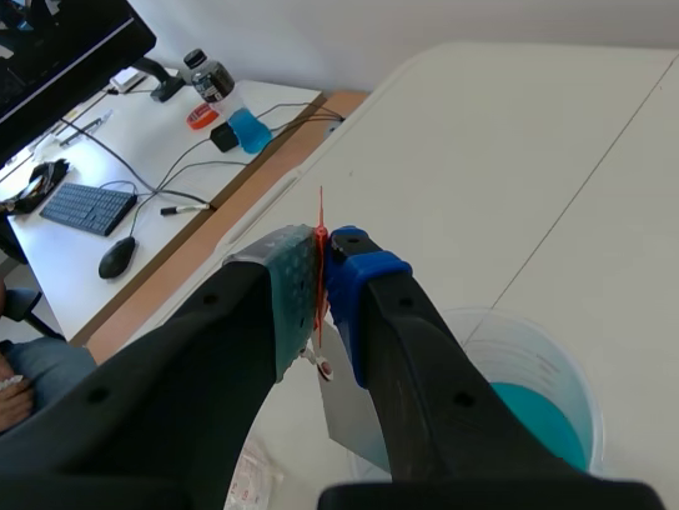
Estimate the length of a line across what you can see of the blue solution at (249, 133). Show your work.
Actual size ≈ 8.5 cm
Edge pixels: (232, 116), (263, 147)
Apparent size = √((263 − 232)² + (147 − 116)²) = 44 px
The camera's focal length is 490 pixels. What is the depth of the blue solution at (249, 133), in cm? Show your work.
Depth = focal length × actual size ÷ apparent size = 490 × 8.5 ÷ 44 = 94.7 cm
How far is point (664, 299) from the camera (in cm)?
27.2
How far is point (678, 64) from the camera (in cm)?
37.8
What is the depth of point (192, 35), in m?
1.35
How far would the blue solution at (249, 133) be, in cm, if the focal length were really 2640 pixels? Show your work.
Depth = focal length × actual size ÷ apparent size = 2640 × 8.5 ÷ 44 = 510.0 cm
